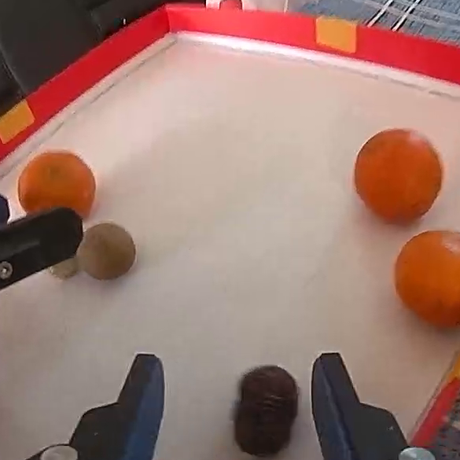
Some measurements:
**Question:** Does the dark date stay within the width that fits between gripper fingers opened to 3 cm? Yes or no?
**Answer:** Yes.

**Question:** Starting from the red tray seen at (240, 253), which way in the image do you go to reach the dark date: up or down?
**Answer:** down

